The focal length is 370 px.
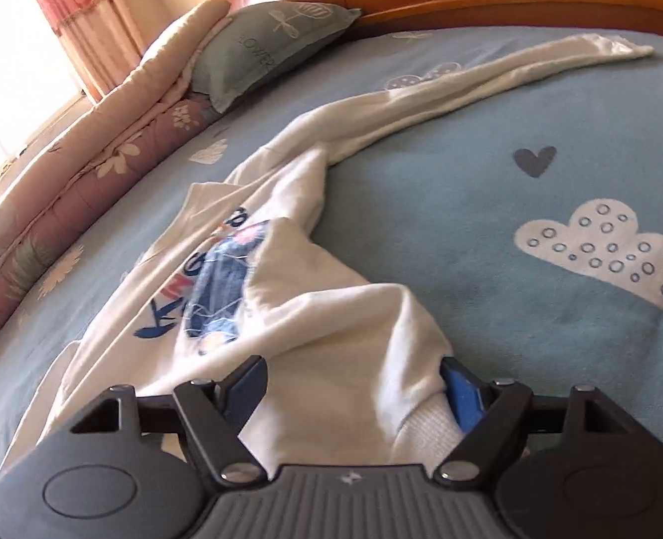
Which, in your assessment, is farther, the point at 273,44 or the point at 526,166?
the point at 273,44

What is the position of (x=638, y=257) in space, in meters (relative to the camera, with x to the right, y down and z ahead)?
(0.175, -0.008, 0.159)

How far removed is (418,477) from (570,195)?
23.0 centimetres

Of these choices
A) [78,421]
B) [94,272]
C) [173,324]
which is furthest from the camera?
[94,272]

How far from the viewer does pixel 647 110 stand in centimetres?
22.4

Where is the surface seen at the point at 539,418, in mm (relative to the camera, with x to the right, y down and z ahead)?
(56, 40, 83)

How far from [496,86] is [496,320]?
29.0cm

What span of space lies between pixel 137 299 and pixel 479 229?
293mm

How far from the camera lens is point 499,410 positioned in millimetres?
87

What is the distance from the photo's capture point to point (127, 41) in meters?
1.723

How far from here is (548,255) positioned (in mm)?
191

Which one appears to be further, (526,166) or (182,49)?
(182,49)

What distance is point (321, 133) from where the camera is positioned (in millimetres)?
371

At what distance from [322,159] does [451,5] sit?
552 millimetres

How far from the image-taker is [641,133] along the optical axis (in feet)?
0.694

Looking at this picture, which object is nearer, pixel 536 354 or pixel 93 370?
pixel 536 354

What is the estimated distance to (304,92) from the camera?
2.099ft

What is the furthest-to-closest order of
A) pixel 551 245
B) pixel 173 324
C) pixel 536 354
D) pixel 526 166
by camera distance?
1. pixel 173 324
2. pixel 526 166
3. pixel 551 245
4. pixel 536 354

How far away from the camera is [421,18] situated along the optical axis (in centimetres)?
66.5

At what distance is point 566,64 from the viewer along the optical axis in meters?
0.312

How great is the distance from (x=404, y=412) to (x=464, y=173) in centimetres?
20.6

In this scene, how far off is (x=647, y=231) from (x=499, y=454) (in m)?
0.197

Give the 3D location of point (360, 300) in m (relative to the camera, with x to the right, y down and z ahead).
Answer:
(0.013, 0.014, 0.165)
